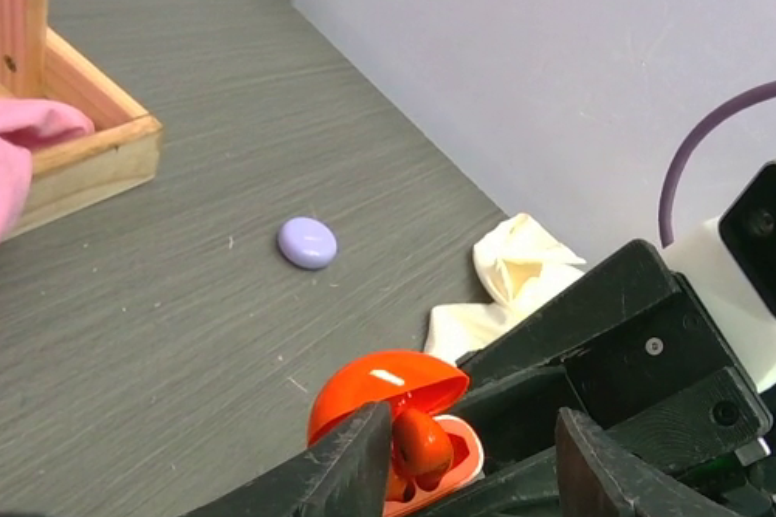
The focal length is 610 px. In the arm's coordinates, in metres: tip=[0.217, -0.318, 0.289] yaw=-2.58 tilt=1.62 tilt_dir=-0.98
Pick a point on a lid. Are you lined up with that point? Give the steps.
Lid: pixel (405, 380)
Going straight down, the gripper lands at: (445, 442)
Offset right in the picture: about -0.016 m
Offset up in the picture: about 0.010 m
Picture right, in the arm's axes = (cos(yaw), sin(yaw)) = (cos(-2.58), sin(-2.58)) = (-0.846, -0.533)
Picture up, in the arm's axes = (-sin(yaw), cos(yaw)) = (0.533, -0.846)
Move = offset right * picture right + offset up * picture up = -0.016 * (-0.846, -0.533) + 0.010 * (0.533, -0.846) = (0.019, 0.000) m
Goal = tip + move = (0.217, -0.318) + (0.019, 0.000) = (0.236, -0.318) m
Length of the move = sqrt(0.019^2 + 0.000^2) = 0.019 m
Lined up (within 0.02 m)? 0.019 < 0.02, so yes
